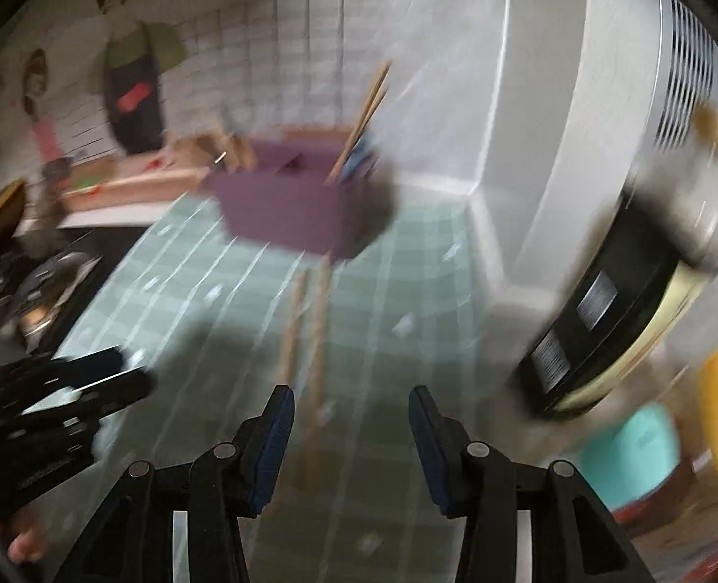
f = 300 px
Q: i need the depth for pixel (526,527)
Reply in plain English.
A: Roughly 14.0cm from the viewpoint.
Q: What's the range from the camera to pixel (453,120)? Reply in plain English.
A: 31.4cm.
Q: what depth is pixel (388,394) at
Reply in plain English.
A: It's 22.1cm away.
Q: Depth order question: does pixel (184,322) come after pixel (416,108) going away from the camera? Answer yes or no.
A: No.
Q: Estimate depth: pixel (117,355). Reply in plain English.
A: I'd estimate 15.3cm.
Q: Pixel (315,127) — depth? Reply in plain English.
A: 34.9cm, roughly.
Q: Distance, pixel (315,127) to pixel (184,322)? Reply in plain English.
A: Roughly 28.3cm.
